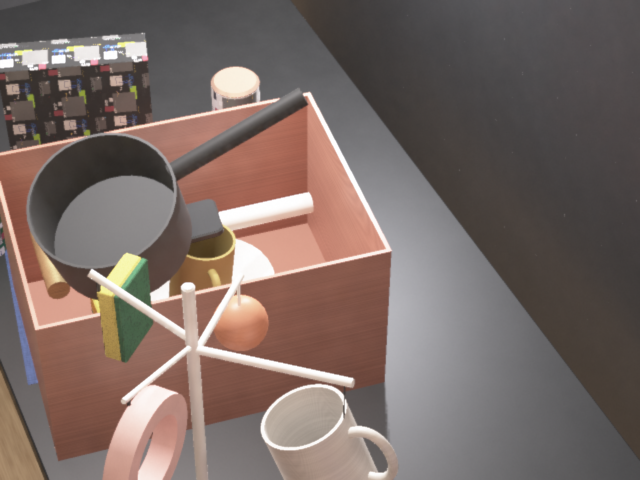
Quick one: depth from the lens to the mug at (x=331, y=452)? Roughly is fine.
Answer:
That's 1.4 m.
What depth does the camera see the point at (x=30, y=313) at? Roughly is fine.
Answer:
Around 1.7 m.
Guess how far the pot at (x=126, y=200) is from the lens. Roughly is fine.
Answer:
1.8 m or so.
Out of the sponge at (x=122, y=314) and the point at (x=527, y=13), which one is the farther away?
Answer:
The point at (x=527, y=13) is the farther one.
